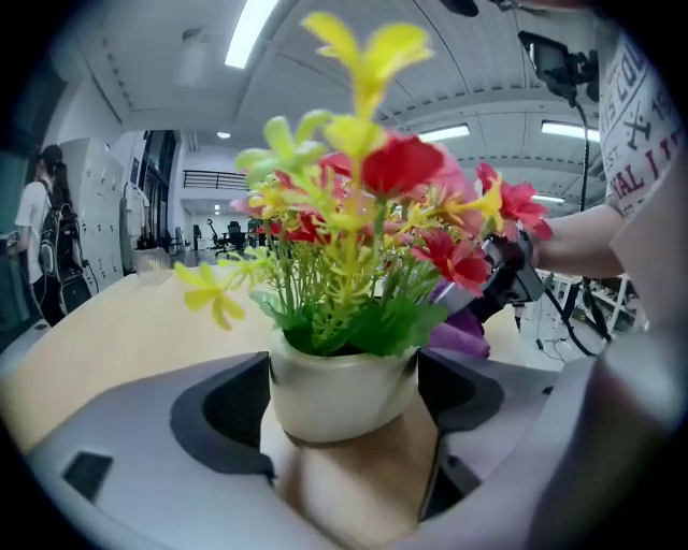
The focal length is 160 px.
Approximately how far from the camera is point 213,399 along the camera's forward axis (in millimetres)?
44

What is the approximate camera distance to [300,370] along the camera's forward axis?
0.254 feet

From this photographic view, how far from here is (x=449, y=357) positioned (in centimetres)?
7.6
